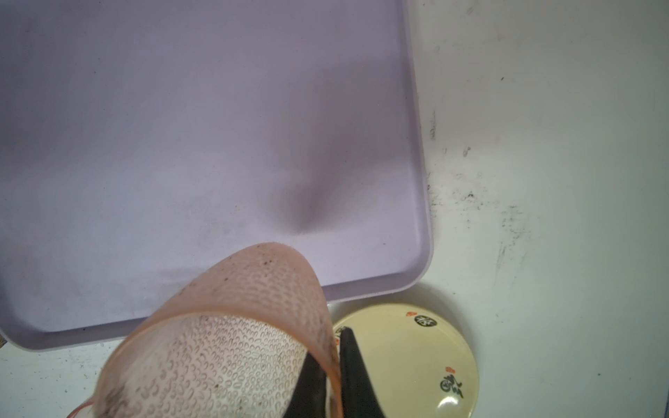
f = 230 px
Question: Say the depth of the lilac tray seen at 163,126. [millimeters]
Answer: roughly 184 millimeters

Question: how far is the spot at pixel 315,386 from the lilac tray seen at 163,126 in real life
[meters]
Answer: roughly 0.204 meters

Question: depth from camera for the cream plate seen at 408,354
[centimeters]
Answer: roughly 21.3 centimeters

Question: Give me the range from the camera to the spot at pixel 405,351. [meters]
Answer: roughly 0.212 meters

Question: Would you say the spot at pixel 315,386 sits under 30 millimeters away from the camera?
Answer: no

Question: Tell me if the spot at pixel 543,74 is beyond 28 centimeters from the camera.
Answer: no

